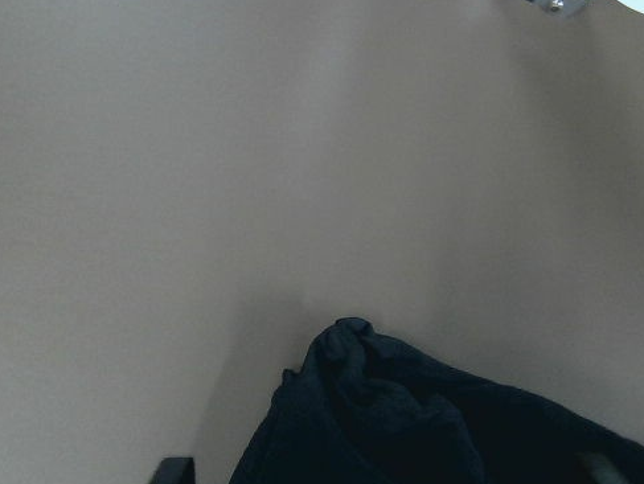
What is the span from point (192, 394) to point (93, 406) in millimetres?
44

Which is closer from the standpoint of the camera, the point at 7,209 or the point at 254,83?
the point at 7,209

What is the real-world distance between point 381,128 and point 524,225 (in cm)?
10.6

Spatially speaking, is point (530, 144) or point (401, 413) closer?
point (401, 413)

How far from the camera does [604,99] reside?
0.422m

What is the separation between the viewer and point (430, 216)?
36.1 centimetres

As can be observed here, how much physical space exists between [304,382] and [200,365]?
52mm

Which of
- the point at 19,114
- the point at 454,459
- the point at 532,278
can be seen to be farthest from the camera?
the point at 532,278

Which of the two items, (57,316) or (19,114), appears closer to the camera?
(57,316)

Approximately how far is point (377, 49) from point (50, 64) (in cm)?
19.3

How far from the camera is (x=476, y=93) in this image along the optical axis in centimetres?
39.7

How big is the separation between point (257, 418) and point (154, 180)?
0.136 metres

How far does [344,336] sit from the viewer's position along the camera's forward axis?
313mm

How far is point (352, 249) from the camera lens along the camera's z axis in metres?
0.341

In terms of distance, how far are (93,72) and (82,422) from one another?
0.621 ft

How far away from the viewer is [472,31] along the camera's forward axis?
0.408 meters

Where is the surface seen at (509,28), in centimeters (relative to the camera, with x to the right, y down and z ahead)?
(12.7, -14.5, 41.5)

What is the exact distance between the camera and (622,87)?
430 mm

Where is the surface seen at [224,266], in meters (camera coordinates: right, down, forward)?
(-0.051, 0.013, 0.322)

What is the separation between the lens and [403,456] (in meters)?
0.289

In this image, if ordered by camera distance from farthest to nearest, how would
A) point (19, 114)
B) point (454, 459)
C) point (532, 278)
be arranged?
point (532, 278)
point (19, 114)
point (454, 459)

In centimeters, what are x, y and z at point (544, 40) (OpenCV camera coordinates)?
(15.3, -13.9, 42.1)

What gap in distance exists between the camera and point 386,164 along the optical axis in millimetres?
367
